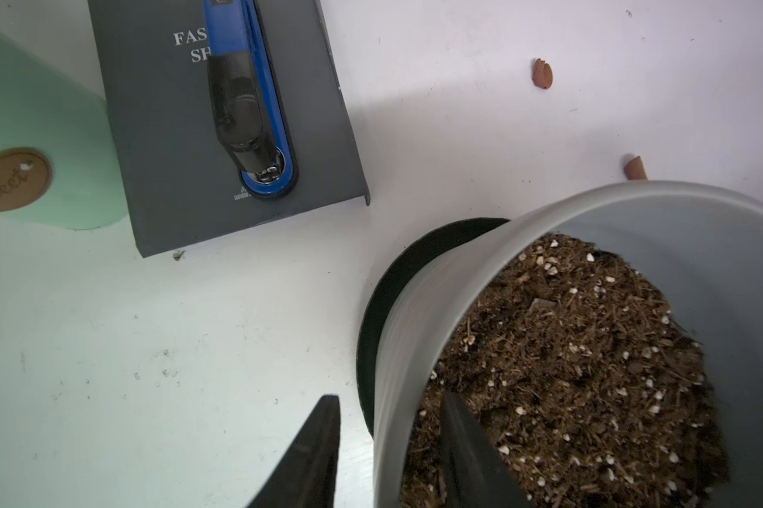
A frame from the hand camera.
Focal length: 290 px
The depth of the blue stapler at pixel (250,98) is 17.1cm.
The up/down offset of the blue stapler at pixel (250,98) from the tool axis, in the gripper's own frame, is 8.1cm up.
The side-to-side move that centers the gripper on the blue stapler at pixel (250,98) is 8.3cm left.
